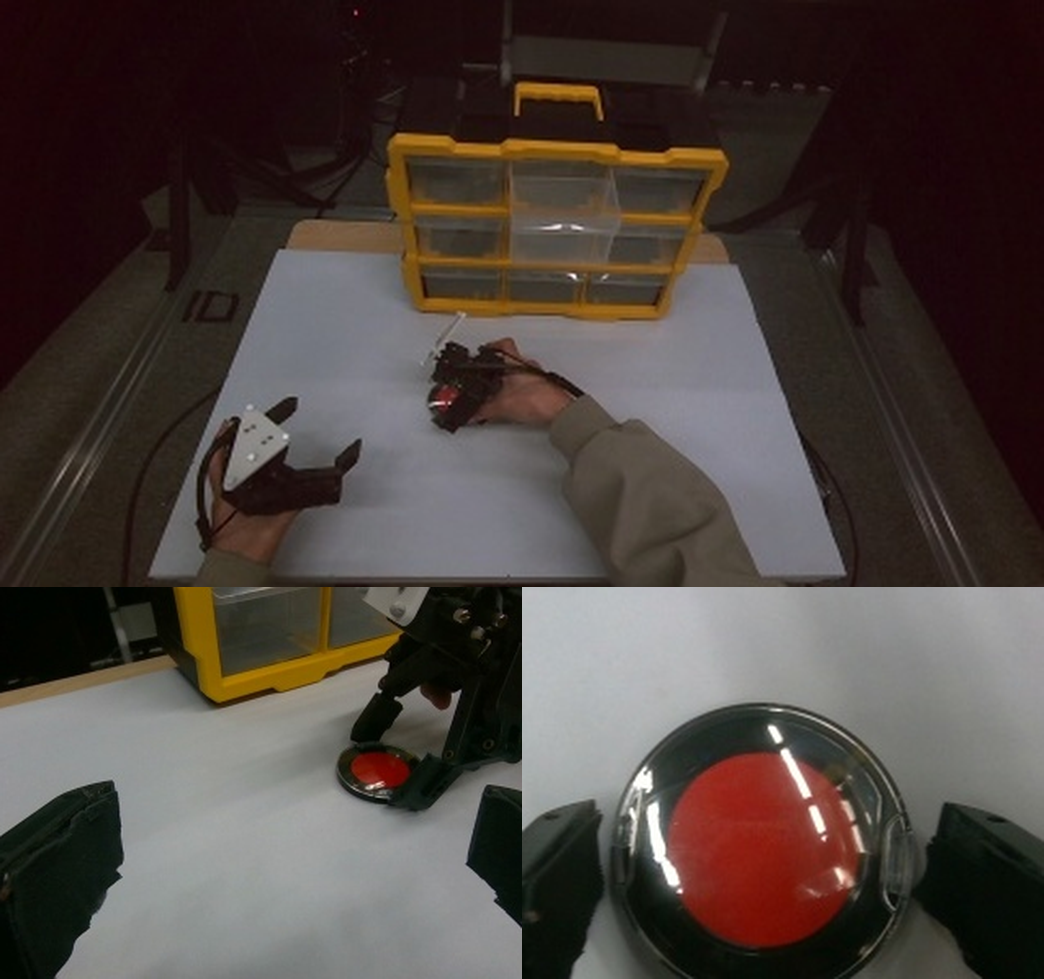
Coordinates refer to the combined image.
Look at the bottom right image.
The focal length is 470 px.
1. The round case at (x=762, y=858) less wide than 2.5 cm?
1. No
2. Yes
1. No
